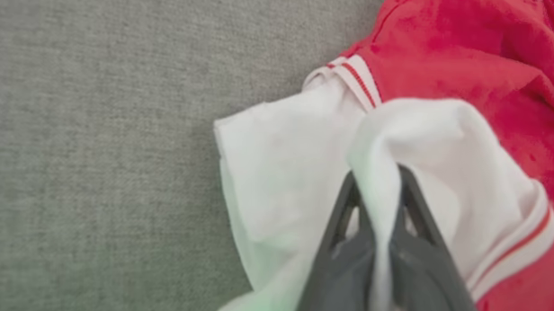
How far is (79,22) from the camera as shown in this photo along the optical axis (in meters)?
0.149

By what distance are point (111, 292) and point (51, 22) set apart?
80mm

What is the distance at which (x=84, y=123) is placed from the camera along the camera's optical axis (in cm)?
14.1

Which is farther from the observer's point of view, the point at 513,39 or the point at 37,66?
the point at 513,39

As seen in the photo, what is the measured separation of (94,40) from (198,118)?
38mm

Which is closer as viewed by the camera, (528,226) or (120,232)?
(528,226)

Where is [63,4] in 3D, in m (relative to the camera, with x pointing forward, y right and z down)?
(0.149, -0.064, -0.047)

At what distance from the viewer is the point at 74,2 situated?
0.495ft

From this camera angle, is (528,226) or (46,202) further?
(46,202)

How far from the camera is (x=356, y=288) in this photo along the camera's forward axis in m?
0.072

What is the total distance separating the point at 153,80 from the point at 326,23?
76mm

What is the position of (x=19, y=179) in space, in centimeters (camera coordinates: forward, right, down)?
(13.2, -6.5, 0.5)

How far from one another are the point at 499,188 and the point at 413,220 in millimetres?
31

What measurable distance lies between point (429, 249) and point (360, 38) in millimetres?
141

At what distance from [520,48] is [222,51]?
159 millimetres

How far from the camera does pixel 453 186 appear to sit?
0.329ft

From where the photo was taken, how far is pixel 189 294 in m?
0.140

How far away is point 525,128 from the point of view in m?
0.216

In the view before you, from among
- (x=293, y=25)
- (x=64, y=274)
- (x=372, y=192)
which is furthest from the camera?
(x=293, y=25)

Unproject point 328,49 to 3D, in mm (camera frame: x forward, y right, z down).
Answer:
(184, 21, -44)

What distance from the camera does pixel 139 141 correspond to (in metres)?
0.145

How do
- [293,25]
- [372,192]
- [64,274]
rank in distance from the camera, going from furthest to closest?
[293,25] → [64,274] → [372,192]

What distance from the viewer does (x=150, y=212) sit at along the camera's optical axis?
141 millimetres
